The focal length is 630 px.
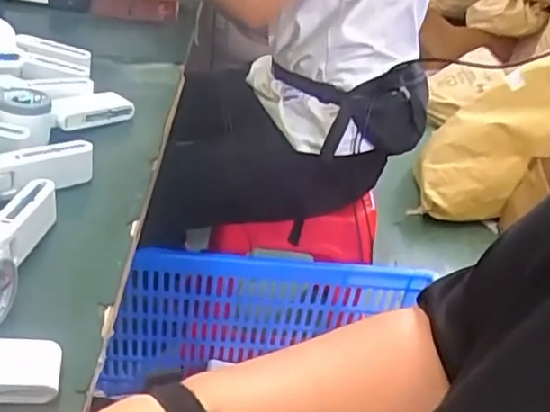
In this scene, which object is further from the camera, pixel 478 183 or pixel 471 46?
pixel 471 46

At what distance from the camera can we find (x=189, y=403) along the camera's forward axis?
0.33 meters

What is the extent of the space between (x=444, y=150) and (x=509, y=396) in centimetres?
175.1

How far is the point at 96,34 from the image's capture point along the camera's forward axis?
1.07 meters

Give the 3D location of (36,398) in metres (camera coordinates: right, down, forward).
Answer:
(-0.160, 0.130, 0.400)

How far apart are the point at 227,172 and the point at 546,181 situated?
1.13 meters

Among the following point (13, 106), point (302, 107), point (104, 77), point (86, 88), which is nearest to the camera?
point (13, 106)

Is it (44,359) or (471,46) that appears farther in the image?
(471,46)

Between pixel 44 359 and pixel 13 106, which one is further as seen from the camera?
pixel 13 106

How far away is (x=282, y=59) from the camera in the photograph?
42.14 inches

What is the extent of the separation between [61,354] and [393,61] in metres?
0.75

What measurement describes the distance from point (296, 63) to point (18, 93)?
509 millimetres

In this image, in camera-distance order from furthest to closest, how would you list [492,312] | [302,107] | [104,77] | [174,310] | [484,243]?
[484,243] > [174,310] > [302,107] > [104,77] > [492,312]

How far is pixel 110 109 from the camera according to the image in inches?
28.71

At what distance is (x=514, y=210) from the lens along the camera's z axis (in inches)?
72.29

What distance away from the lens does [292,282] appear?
3.710ft

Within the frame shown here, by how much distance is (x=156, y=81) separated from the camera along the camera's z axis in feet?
2.80

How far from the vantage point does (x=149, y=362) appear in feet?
4.05

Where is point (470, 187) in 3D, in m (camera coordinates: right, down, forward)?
(0.568, -0.052, 1.929)

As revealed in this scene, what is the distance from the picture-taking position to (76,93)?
0.71 m

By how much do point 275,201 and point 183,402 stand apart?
77.0 centimetres

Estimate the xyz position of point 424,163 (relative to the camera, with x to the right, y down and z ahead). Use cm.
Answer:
(44.5, -12.7, 196.9)

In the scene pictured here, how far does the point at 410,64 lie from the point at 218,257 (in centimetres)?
44.2
